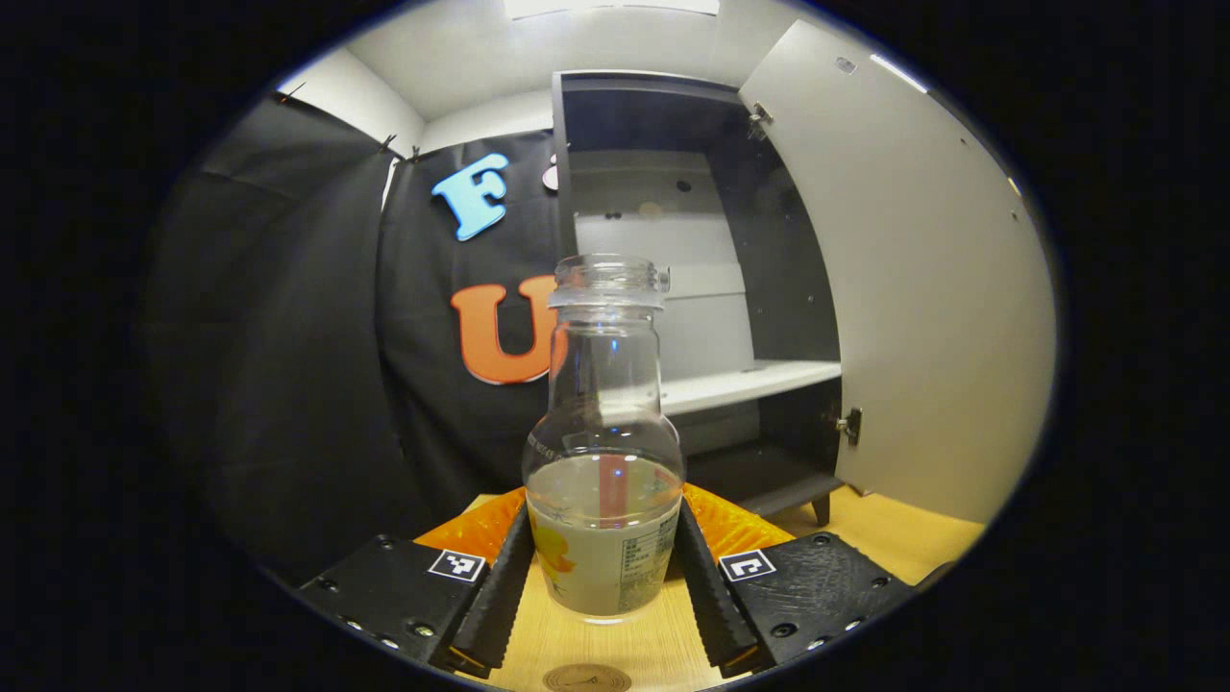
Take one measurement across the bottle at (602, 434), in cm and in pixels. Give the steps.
Real size ~ 5.5 cm
Edge pixels: (526, 441), (675, 429)
Size in pixels = sqrt((675 - 526)**2 + (441 - 429)**2) = 149 px
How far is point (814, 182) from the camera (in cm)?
29.4
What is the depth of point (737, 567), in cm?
6.2
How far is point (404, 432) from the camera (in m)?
0.660
